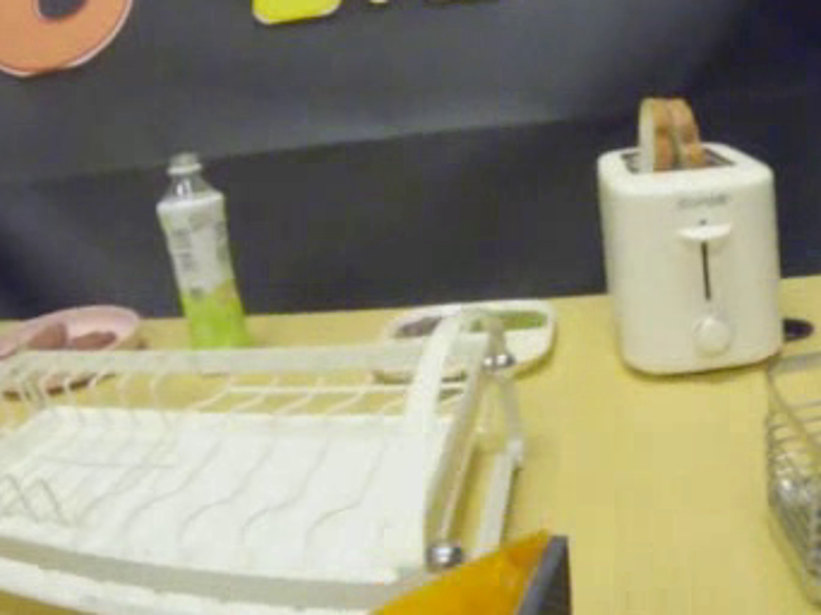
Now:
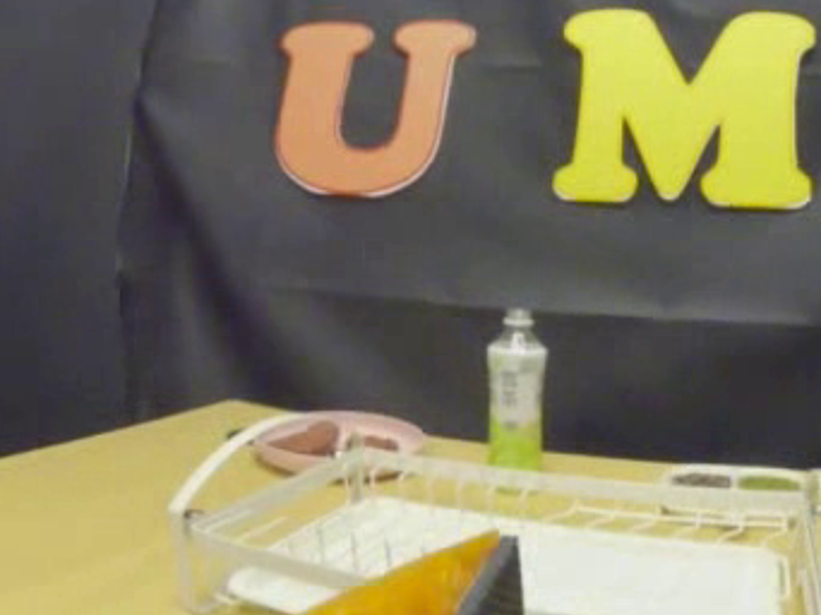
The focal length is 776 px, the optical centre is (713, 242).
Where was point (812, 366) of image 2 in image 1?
[562, 168]
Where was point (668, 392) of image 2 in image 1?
[405, 226]
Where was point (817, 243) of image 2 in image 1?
[556, 27]
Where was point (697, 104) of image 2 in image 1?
out of view
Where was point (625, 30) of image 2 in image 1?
out of view
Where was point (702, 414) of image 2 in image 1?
[446, 246]
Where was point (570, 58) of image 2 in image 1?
out of view
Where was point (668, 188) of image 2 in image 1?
out of view
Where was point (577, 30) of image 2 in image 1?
out of view
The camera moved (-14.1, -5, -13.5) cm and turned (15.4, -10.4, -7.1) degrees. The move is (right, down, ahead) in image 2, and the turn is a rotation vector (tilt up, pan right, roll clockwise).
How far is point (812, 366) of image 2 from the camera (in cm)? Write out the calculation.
Same point in image 1: (562, 168)
Lens distortion: too large to triangulate
Depth by eye ≈ 97.6 cm
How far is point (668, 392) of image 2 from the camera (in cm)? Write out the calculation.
Same point in image 1: (405, 226)
Lens distortion: too large to triangulate
Depth by eye ≈ 97.1 cm
